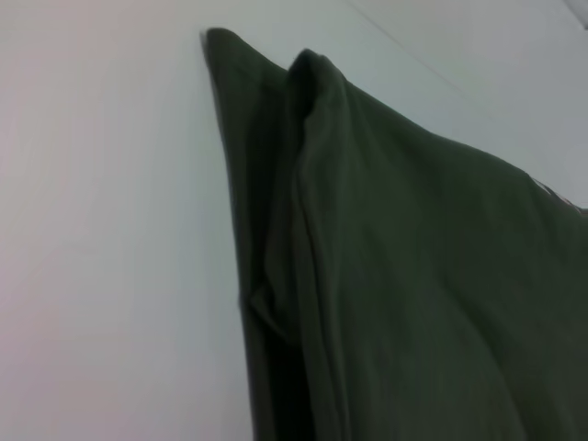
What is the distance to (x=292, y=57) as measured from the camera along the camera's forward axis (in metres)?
0.322

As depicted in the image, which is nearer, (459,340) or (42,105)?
(42,105)

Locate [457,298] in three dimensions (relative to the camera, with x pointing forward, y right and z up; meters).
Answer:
(0.325, 0.098, -0.043)

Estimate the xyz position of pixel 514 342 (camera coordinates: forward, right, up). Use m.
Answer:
(0.342, 0.137, -0.071)

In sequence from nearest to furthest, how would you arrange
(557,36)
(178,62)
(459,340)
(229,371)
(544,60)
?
(229,371), (178,62), (459,340), (544,60), (557,36)

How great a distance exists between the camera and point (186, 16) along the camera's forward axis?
270mm

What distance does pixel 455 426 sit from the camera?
0.270 meters

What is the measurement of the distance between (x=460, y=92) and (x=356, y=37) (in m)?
0.143

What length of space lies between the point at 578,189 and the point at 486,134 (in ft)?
0.645

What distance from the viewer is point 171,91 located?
0.790 feet

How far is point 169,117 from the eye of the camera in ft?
0.766

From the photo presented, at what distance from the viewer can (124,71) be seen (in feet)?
0.744

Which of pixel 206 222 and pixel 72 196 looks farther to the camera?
pixel 206 222

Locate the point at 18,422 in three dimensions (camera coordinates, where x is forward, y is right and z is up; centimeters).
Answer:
(14.8, -7.0, -5.2)

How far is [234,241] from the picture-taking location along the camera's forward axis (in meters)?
0.230

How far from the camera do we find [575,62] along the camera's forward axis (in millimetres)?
926

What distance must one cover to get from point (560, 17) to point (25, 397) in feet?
3.586

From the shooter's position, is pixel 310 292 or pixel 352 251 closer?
pixel 310 292

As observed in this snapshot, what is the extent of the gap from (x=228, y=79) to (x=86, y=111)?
0.080m

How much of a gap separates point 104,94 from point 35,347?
101 mm

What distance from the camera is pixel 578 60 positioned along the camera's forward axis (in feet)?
3.113

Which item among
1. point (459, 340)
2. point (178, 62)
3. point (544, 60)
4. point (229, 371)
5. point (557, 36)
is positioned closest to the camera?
point (229, 371)

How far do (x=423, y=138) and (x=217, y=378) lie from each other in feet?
0.794
